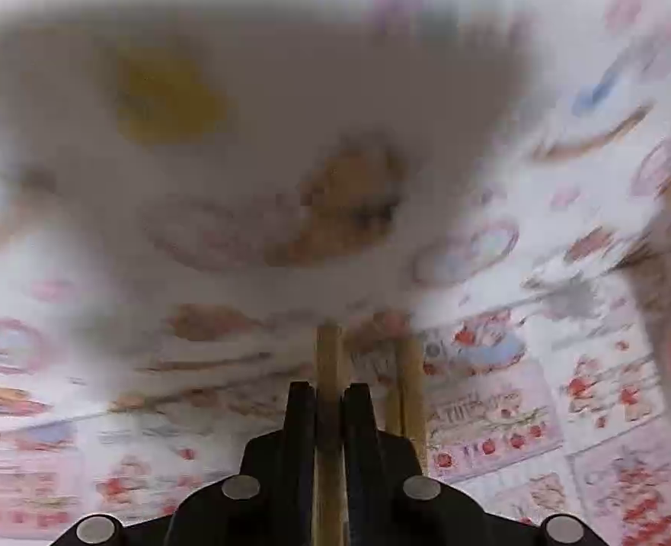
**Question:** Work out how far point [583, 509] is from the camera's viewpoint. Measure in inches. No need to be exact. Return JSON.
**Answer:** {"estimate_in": 5}

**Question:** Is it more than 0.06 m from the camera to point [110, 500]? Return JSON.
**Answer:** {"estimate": true}

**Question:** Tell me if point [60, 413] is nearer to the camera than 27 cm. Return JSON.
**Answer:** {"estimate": true}

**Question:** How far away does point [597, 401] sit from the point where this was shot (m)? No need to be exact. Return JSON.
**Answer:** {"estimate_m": 0.15}

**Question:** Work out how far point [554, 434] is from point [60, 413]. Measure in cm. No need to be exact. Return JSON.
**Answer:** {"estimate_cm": 17}

